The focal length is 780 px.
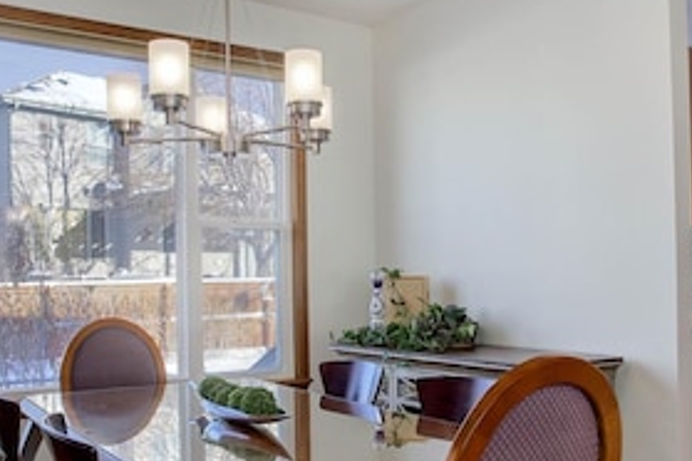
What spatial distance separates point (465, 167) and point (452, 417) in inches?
87.4

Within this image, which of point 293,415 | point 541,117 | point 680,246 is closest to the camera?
point 293,415

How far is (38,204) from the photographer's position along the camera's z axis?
4036 millimetres

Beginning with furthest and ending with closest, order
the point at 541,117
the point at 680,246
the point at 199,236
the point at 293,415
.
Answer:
the point at 199,236
the point at 541,117
the point at 680,246
the point at 293,415

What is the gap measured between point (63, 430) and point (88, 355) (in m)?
1.13

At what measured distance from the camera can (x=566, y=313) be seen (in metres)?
3.51

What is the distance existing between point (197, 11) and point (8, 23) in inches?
37.8

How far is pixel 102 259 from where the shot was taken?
13.7 feet

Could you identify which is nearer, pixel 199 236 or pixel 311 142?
pixel 311 142

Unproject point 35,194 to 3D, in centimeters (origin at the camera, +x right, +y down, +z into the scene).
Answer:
(-151, -16, 404)

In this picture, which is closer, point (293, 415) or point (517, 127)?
point (293, 415)

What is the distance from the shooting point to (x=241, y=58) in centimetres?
457

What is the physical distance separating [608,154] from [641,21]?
1.83 feet

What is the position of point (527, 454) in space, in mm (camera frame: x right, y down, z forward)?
(310, 384, 1274)

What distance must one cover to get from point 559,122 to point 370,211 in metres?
1.63

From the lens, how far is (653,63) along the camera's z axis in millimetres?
3122

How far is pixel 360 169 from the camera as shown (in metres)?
4.93

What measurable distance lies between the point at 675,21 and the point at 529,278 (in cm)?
134

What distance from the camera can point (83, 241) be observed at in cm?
413

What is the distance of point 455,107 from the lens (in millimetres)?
4297

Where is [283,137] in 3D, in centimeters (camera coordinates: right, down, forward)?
(-35, -54, 472)

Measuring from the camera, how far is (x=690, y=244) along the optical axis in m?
3.05
